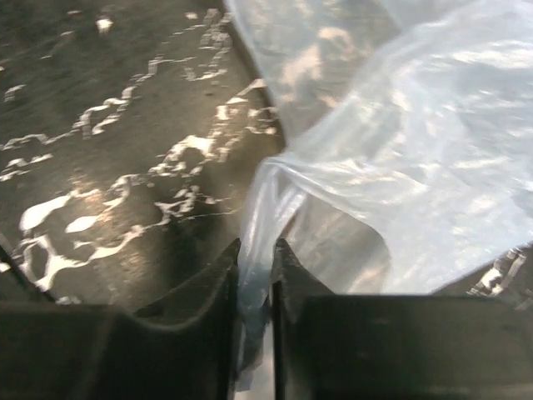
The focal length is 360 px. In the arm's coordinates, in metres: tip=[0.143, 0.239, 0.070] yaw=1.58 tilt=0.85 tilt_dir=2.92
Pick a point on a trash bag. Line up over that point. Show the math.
Trash bag: at (450, 100)
Where the gripper would land: (233, 229)
Offset right in the picture ≈ 0.136 m
Offset up in the picture ≈ 0.078 m
Picture right, in the arm's axes = (cos(yaw), sin(yaw)) = (cos(1.58), sin(1.58)) = (-0.009, 1.000)
Picture up, in the arm's axes = (-sin(yaw), cos(yaw)) = (-1.000, -0.009)
Move = offset right × picture right + offset up × picture up = 0.136 × (-0.009, 1.000) + 0.078 × (-1.000, -0.009) = (-0.079, 0.135) m
Goal = tip + move = (0.143, 0.239) + (-0.079, 0.135) = (0.064, 0.374) m
Distance to move = √((-0.079)² + 0.135²) = 0.156 m
Lined up before the move (within 0.02 m)? 0.156 ≥ 0.02, so no
